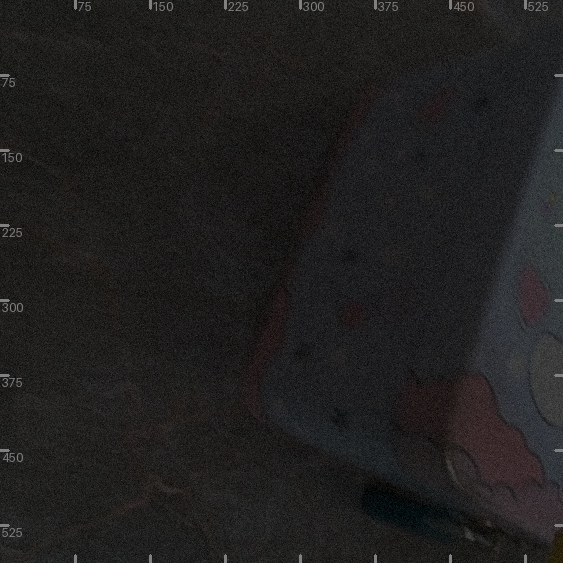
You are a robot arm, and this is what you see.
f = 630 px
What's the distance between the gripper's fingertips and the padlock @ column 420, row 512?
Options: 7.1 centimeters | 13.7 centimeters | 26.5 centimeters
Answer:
13.7 centimeters
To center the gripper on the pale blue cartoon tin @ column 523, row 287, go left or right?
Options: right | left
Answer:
right
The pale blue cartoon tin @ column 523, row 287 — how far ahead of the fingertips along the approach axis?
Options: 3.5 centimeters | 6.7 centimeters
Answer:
6.7 centimeters
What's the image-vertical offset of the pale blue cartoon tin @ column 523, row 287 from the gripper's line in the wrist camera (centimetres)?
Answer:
1.6 centimeters up
